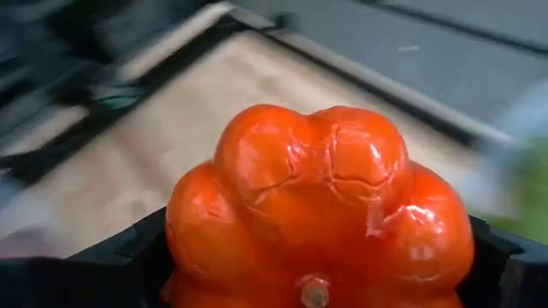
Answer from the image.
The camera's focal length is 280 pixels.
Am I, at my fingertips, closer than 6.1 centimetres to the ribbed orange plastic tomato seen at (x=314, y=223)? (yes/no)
Yes
